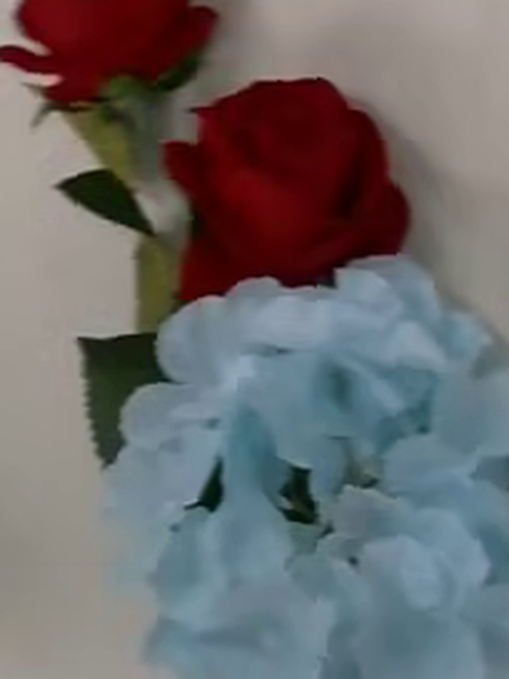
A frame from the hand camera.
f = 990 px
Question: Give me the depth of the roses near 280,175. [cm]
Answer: 33.0

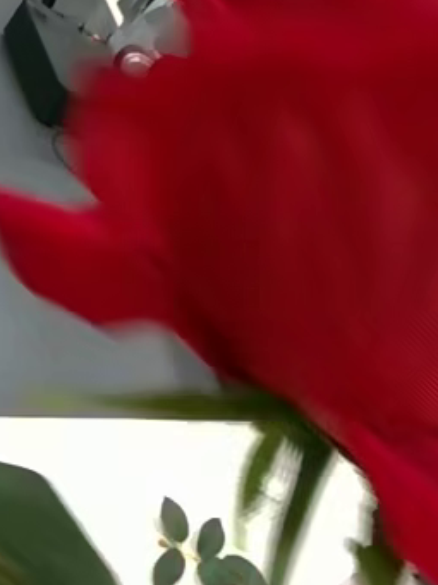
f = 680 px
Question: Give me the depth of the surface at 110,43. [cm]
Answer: 296.8

